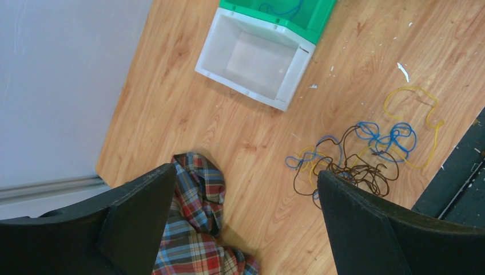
Down or up in the picture: which way must the empty white bin @ 252,94 go to end up at the plaid cloth @ 194,229?
Down
Does the plaid cloth @ 194,229 have to be shifted right or left in the frame to come in line with the gripper?
Right
Does a forward move of 50 cm leave the gripper's fingertips short of the empty white bin @ 252,94? (yes/no)
No
Would a 7 cm advance along the gripper axis leave the fingertips short of the level of the plaid cloth @ 194,229? (yes/no)
Yes
